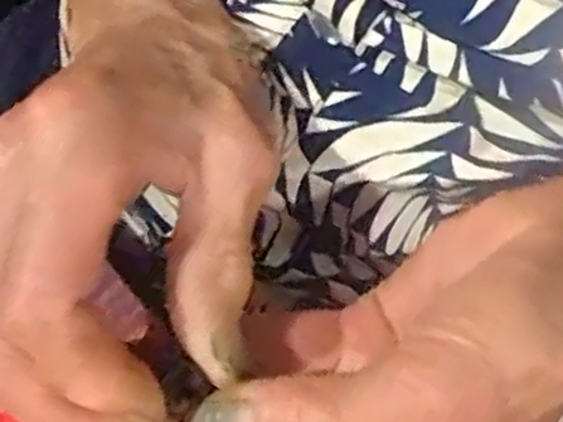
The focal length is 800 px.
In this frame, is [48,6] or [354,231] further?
[48,6]

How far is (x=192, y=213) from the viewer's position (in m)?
0.214

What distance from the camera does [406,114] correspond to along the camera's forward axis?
23.4 centimetres

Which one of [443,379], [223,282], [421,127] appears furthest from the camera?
[421,127]

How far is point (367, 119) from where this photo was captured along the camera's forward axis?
24.0 cm

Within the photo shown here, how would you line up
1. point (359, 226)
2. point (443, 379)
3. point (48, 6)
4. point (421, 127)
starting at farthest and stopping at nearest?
point (48, 6) → point (359, 226) → point (421, 127) → point (443, 379)

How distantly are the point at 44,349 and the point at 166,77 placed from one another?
0.072 m

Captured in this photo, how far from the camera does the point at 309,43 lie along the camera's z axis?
24.0cm

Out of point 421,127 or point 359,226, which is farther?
point 359,226

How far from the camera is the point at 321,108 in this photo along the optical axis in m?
0.242

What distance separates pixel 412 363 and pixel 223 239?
0.189 ft

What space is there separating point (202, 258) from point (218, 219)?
11 mm

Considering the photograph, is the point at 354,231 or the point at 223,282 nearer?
the point at 223,282

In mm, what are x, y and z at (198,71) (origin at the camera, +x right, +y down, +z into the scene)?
(-22, -37, 214)

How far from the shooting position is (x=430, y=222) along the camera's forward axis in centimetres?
25.6

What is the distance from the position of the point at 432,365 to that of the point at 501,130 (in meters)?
0.081

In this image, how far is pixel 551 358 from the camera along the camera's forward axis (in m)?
0.190

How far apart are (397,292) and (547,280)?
0.180 feet

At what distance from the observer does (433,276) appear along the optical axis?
0.761 ft

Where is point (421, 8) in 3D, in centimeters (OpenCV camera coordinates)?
(3.6, -5.3, 20.3)

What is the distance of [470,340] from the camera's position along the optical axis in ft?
0.613

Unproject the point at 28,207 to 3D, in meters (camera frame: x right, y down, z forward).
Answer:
(-0.056, -0.001, 0.187)
